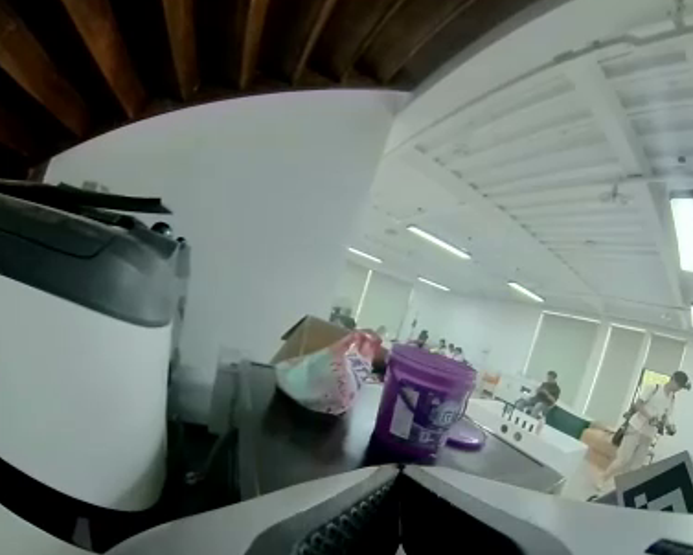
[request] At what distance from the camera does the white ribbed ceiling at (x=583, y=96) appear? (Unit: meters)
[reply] 1.008 m
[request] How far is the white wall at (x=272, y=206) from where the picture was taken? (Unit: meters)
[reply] 1.554 m
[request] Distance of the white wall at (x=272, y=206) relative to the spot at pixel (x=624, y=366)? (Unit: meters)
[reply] 5.856 m
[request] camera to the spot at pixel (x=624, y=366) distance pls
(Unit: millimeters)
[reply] 3284 mm
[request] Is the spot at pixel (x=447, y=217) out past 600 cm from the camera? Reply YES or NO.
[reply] NO
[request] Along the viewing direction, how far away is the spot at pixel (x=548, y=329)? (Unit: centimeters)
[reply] 486.0 cm
